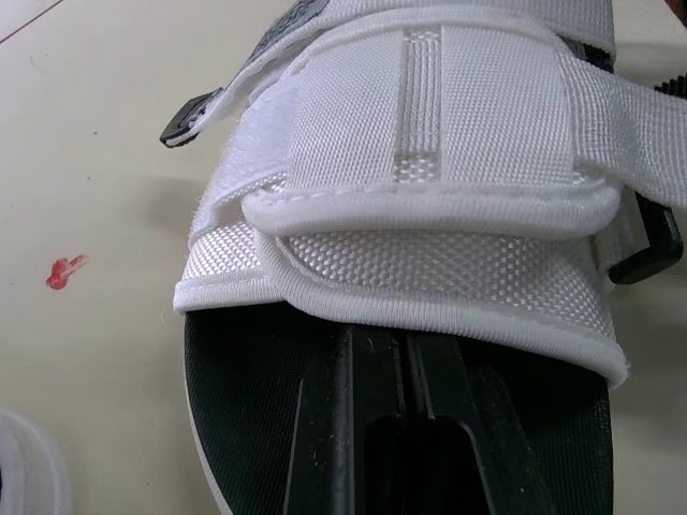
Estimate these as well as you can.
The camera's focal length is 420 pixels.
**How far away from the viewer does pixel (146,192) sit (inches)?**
5.7 inches.

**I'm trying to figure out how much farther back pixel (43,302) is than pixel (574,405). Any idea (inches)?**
1.7 inches.

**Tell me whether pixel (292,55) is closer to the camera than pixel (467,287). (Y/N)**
N.

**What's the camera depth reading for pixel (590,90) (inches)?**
2.9 inches.

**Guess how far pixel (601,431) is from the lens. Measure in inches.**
3.2 inches.

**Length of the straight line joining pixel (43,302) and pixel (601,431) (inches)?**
5.7 inches.

